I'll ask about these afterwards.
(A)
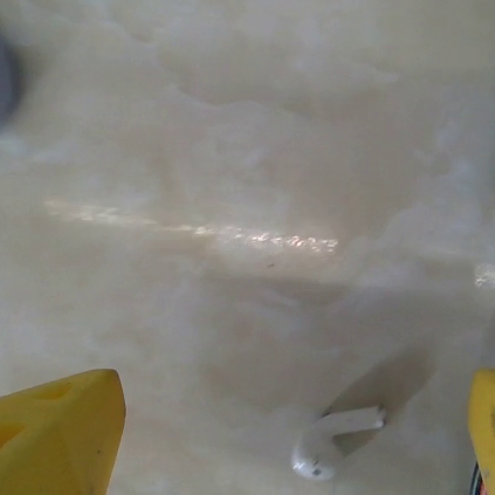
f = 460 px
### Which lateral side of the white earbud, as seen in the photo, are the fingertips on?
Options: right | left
left

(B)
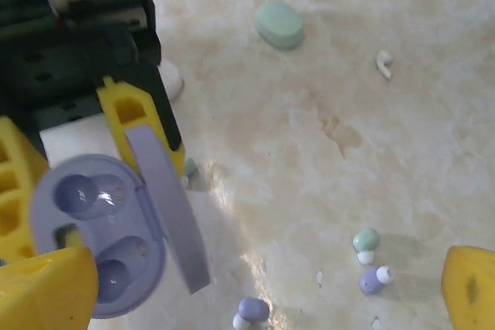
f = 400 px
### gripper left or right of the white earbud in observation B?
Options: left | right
left

